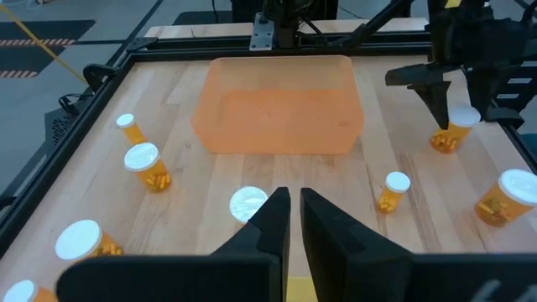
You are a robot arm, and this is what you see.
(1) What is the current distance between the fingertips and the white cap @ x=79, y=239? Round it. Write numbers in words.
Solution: twenty-nine centimetres
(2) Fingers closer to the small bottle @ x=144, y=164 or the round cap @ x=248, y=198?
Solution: the round cap
